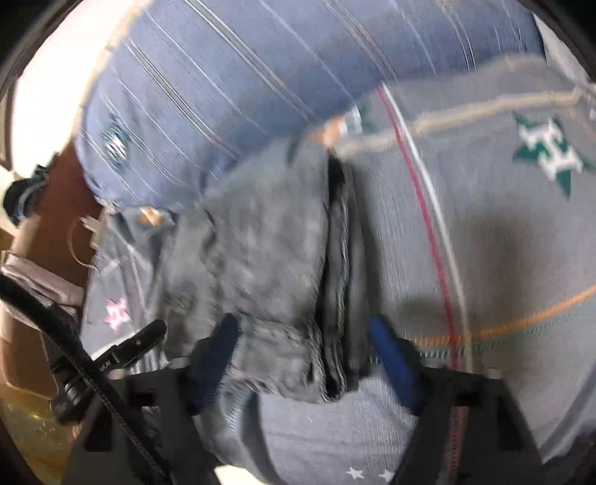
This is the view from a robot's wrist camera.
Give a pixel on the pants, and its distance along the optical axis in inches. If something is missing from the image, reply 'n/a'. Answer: (268, 254), 6.8 inches
